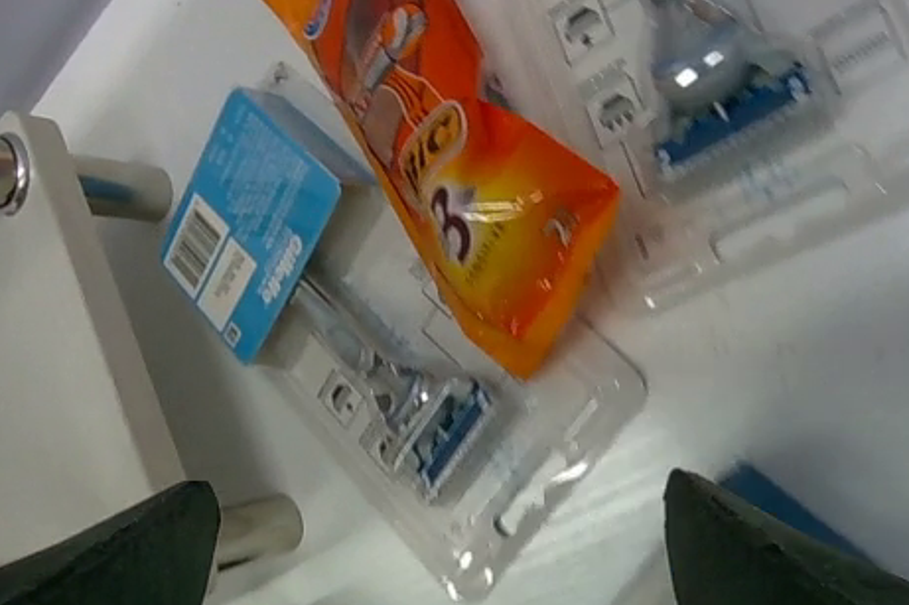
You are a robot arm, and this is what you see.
### Is 0.2 m more than the distance from the fingertips to the blue box seen at column 271, row 178? Format: JSON
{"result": true}

